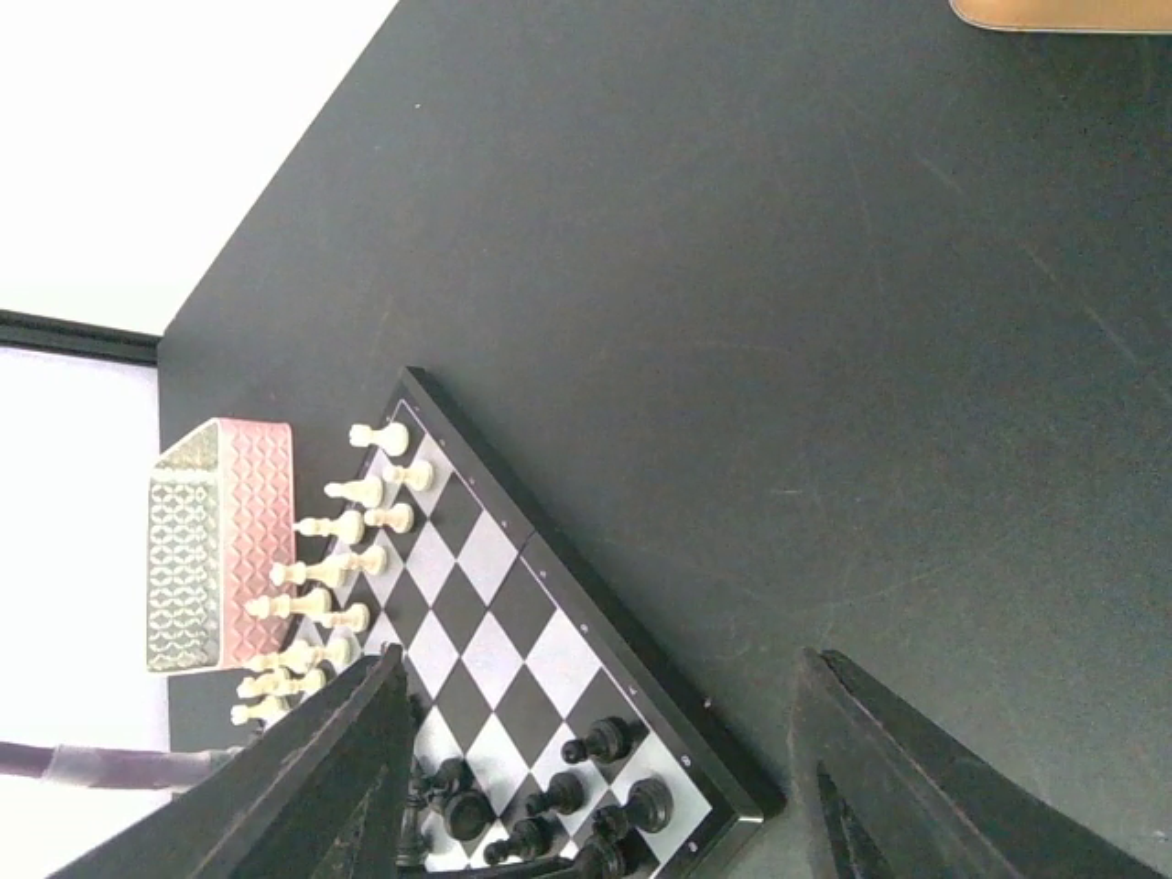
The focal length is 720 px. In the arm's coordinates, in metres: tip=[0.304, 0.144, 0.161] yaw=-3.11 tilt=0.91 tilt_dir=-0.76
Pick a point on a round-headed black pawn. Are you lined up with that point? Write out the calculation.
Round-headed black pawn: at (531, 837)
Where the gripper would land if lowered vertically: (957, 611)
Error right in the image ~ -0.160 m
Error up in the image ~ -0.097 m
Image right, in the arm's axes = (cos(yaw), sin(yaw)) = (cos(-3.11), sin(-3.11)) = (-1.000, -0.032)
Image up, in the arm's axes = (-sin(yaw), cos(yaw)) = (0.032, -1.000)
Move = error right * image right + error up * image up = -0.160 * (-1.000, -0.032) + (-0.097) * (0.032, -1.000) = (0.157, 0.102) m
Goal = tip + move = (0.304, 0.144) + (0.157, 0.102) = (0.461, 0.246) m
Distance to move = sqrt(0.157**2 + 0.102**2) = 0.187 m
Lined up (within 0.02 m)? 0.187 >= 0.02, so no
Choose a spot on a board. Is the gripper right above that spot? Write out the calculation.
Board: at (522, 651)
Where the gripper would land if lowered vertically: (957, 611)
Error right in the image ~ -0.171 m
Error up in the image ~ -0.025 m
Image right, in the arm's axes = (cos(yaw), sin(yaw)) = (cos(-3.11), sin(-3.11)) = (-1.000, -0.032)
Image up, in the arm's axes = (-sin(yaw), cos(yaw)) = (0.032, -1.000)
Move = error right * image right + error up * image up = -0.171 * (-1.000, -0.032) + (-0.025) * (0.032, -1.000) = (0.170, 0.030) m
Goal = tip + move = (0.304, 0.144) + (0.170, 0.030) = (0.474, 0.174) m
Distance to move = sqrt(0.170**2 + 0.030**2) = 0.173 m
Lined up (within 0.02 m)? 0.173 >= 0.02, so no
